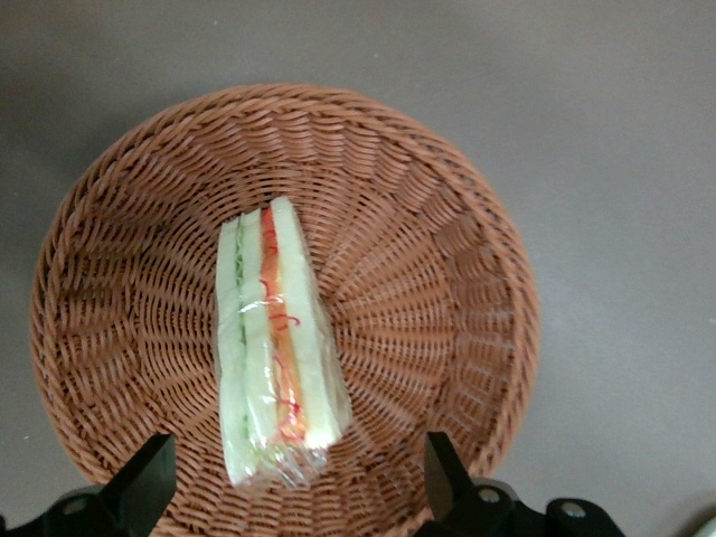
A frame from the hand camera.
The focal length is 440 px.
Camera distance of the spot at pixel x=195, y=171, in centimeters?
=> 26.5
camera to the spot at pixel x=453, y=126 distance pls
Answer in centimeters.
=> 29.0
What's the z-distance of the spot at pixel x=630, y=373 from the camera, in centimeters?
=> 31.9
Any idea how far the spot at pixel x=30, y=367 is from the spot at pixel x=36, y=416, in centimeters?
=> 3.7
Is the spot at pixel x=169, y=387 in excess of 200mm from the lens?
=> yes
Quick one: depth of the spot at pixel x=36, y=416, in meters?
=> 0.310
